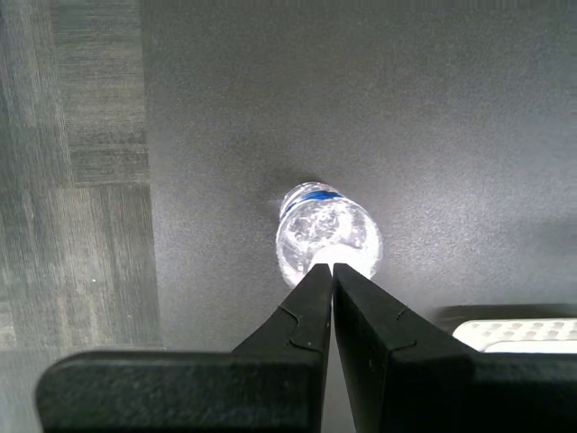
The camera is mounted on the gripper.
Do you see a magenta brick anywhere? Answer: No.
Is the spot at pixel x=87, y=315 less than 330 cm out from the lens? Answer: Yes.
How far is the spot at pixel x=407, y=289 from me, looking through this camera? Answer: 38.1 cm.
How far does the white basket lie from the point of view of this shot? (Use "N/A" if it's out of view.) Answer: 36.9 cm.
